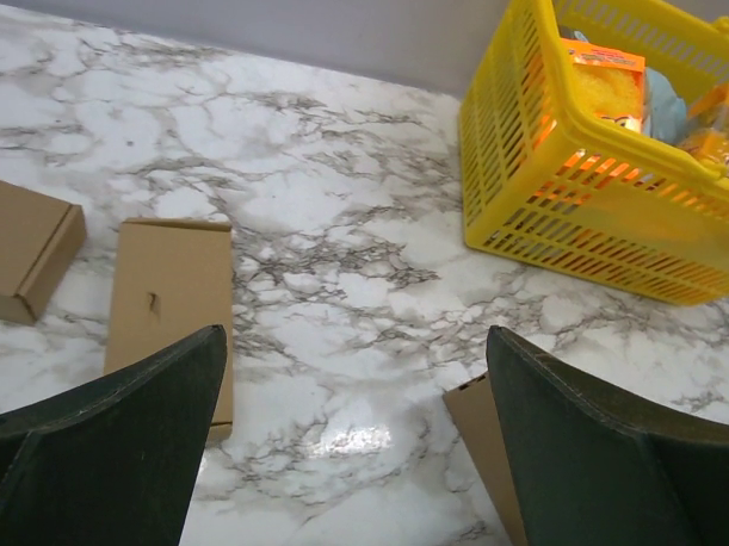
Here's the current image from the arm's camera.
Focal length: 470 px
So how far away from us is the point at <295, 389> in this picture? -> 17.1 in
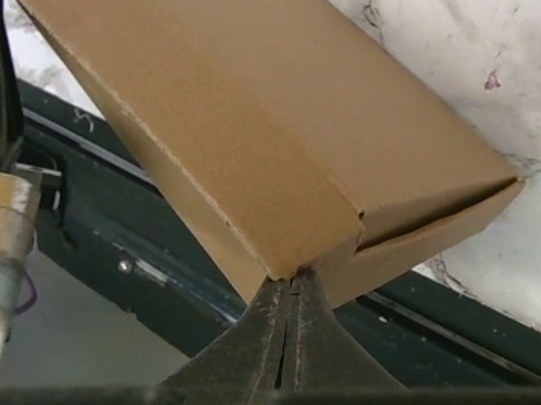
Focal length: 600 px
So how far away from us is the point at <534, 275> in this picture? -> 10.7 in
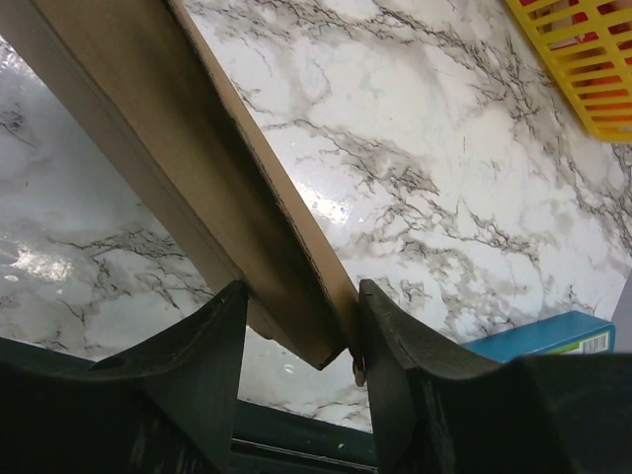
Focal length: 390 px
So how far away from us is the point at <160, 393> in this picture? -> 2.6 in
